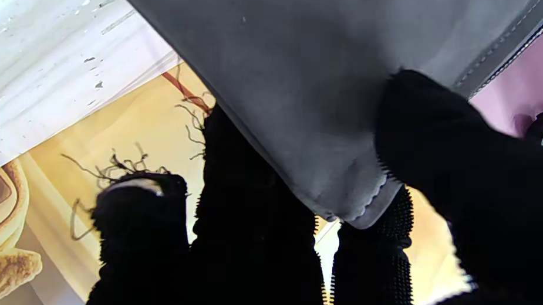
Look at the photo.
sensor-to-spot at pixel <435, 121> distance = 7.0 centimetres
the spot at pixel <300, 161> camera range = 10.2 centimetres
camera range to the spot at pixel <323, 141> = 10.3 centimetres
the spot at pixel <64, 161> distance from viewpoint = 46.6 centimetres
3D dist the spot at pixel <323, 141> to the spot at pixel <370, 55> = 3.1 centimetres
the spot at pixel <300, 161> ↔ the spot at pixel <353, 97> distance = 2.6 centimetres
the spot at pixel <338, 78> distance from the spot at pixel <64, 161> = 48.6 centimetres
